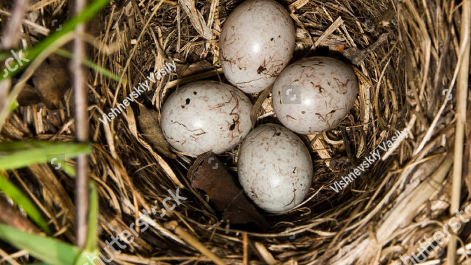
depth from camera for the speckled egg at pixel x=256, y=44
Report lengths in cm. 11.7 centimetres
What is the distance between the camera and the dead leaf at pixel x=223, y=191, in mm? 122 millimetres
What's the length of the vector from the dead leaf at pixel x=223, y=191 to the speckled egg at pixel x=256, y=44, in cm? 3.4 centimetres
